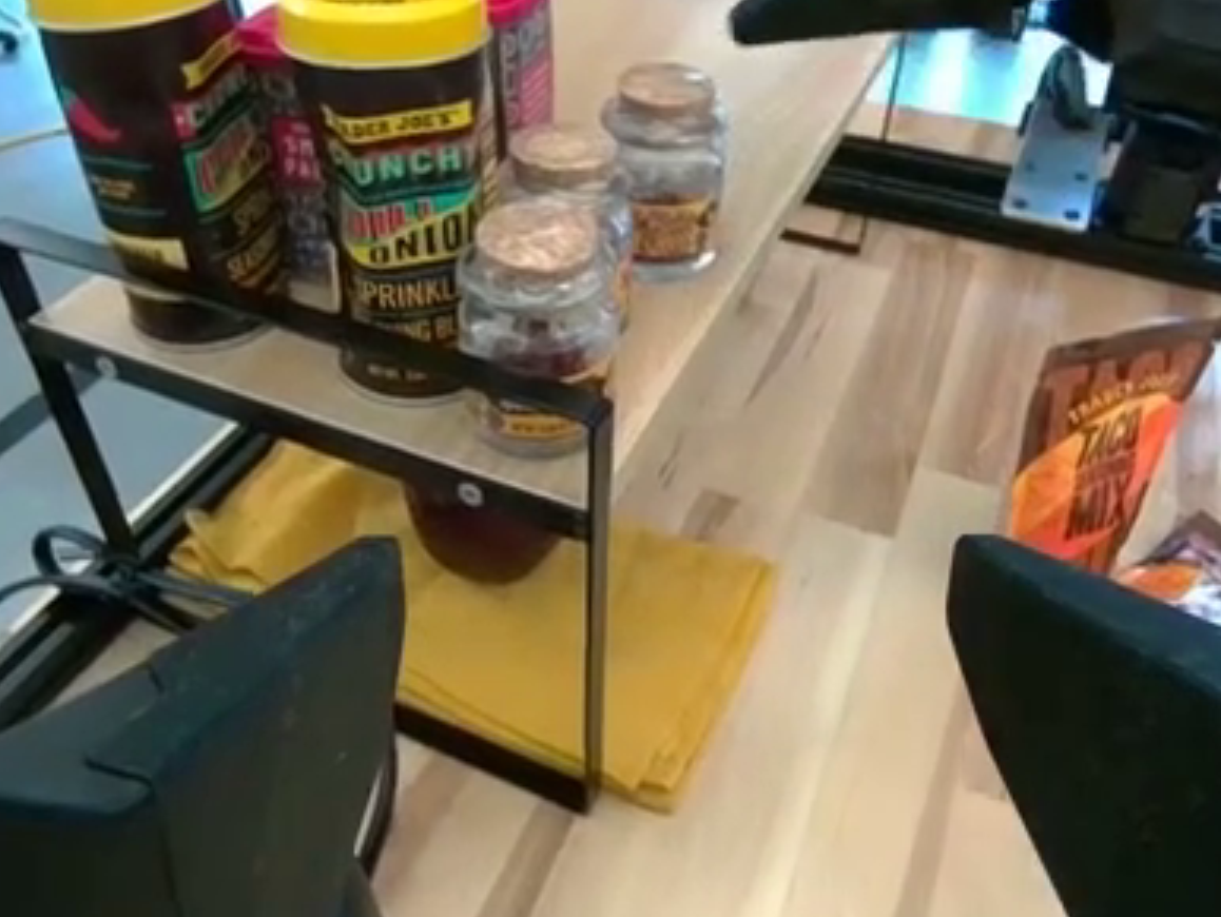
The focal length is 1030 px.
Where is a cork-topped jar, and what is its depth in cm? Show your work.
Location: (665, 112)
Edge pixels: (651, 65), (698, 269)
Size in pixels = √((698 - 651)² + (269 - 65)²) = 209 px
Physical size ≈ 6.6 cm
Depth = focal length · physical size / size in pixels = 1030 · 6.6 / 209 = 32.5 cm
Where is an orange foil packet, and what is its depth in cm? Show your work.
Location: (1115, 387)
Edge pixels: (1039, 385), (1166, 448)
Size in pixels = √((1166 - 1039)² + (448 - 385)²) = 142 px
Physical size ≈ 5.6 cm
Depth = focal length · physical size / size in pixels = 1030 · 5.6 / 142 = 40.6 cm
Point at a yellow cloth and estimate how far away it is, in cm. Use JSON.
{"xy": [498, 633], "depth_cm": 40.3}
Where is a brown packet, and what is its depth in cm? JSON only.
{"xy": [1206, 570], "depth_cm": 42.3}
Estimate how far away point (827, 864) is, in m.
0.340
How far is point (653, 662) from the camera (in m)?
0.392
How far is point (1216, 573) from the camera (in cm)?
42.1
